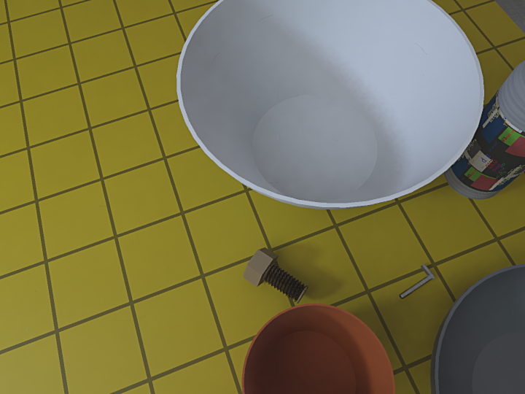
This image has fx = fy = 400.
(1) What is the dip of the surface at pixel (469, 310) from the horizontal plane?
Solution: 41 degrees
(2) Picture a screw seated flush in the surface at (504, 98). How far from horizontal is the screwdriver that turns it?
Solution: 0 degrees
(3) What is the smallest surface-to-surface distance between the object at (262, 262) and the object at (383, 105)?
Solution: 4.0 cm
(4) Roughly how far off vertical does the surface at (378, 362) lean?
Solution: 3 degrees
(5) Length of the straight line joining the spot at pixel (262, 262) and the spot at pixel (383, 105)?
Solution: 17.5 cm
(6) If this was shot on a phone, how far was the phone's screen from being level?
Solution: 25 degrees
